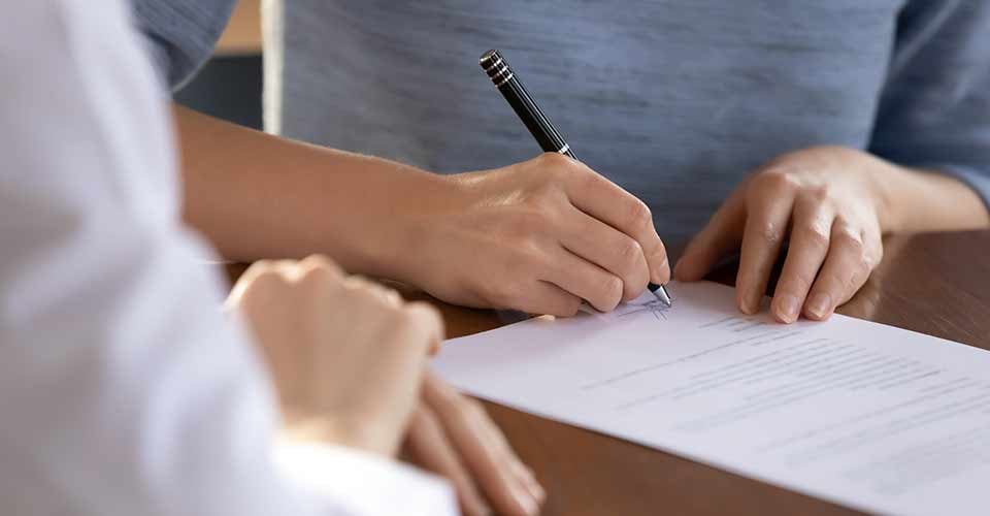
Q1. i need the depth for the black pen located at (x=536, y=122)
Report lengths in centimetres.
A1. 76

